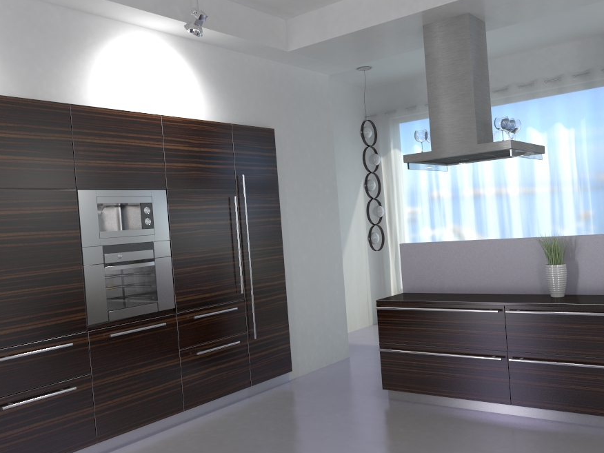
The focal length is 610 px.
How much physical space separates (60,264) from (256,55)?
287 centimetres

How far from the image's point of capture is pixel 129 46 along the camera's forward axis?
480 centimetres

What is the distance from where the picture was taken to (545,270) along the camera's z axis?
181 inches

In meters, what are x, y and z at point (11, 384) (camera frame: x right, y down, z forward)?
(-1.83, 1.00, 3.85)

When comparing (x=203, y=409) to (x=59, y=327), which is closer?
(x=59, y=327)

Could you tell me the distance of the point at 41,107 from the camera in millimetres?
4124

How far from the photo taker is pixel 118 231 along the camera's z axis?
4.55 meters

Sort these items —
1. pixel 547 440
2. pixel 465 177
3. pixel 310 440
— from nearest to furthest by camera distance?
pixel 547 440 → pixel 310 440 → pixel 465 177

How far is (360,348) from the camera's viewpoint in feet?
24.1

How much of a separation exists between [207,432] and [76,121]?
2.50m

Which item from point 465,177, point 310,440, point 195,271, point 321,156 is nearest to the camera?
point 310,440

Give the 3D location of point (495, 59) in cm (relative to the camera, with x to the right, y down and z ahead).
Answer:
(251, -217, 797)

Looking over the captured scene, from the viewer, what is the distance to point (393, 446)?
161 inches

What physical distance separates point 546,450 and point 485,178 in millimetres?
4797

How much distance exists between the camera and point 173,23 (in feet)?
15.9

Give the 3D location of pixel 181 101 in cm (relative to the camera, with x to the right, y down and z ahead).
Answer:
(-102, -106, 518)

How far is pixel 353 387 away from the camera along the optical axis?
5.63 metres

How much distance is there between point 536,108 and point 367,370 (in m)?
3.93

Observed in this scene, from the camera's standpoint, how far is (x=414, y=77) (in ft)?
28.4

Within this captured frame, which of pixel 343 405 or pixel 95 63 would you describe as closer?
pixel 95 63

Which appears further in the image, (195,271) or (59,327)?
(195,271)

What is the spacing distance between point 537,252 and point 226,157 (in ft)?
8.99

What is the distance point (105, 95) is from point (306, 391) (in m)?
3.10
